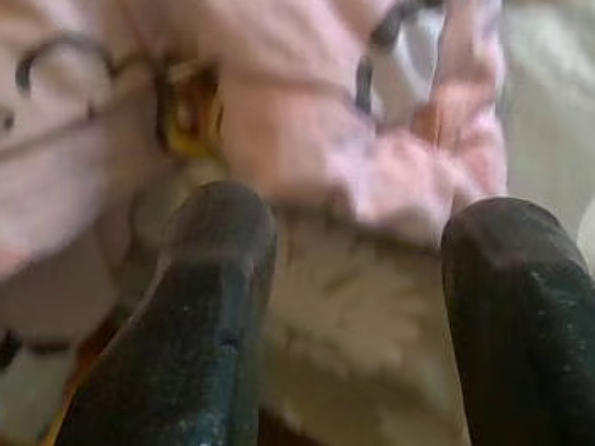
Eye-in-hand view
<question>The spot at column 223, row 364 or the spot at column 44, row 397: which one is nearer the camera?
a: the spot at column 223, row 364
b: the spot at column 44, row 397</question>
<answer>a: the spot at column 223, row 364</answer>
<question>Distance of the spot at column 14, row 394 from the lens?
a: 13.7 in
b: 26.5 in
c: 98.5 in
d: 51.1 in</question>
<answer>a: 13.7 in</answer>
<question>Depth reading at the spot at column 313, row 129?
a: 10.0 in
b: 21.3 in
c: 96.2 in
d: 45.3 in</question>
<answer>a: 10.0 in</answer>
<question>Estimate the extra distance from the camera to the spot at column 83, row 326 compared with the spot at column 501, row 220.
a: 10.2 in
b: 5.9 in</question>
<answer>a: 10.2 in</answer>
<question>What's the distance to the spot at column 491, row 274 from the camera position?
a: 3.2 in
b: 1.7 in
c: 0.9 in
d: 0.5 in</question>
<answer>a: 3.2 in</answer>
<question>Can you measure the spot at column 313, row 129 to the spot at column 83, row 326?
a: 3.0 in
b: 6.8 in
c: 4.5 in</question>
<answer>b: 6.8 in</answer>
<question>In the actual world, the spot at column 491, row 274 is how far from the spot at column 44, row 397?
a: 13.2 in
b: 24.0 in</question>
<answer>a: 13.2 in</answer>
